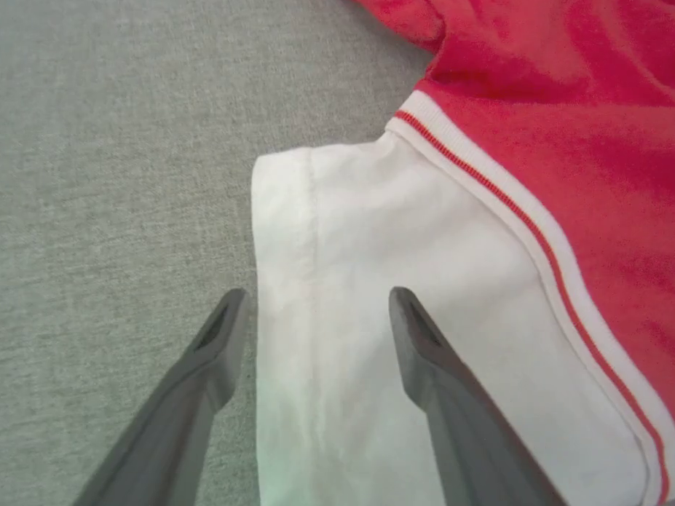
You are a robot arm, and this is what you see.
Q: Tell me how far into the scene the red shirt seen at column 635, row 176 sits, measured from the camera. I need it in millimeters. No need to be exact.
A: 123 millimetres
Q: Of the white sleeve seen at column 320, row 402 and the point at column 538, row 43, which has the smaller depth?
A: the white sleeve seen at column 320, row 402
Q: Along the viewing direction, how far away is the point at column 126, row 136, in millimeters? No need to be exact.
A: 131 millimetres
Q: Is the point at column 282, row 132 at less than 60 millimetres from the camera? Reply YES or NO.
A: NO
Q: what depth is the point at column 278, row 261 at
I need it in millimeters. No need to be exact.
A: 115 millimetres
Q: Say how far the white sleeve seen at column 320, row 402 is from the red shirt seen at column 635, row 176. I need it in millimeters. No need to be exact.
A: 132 millimetres
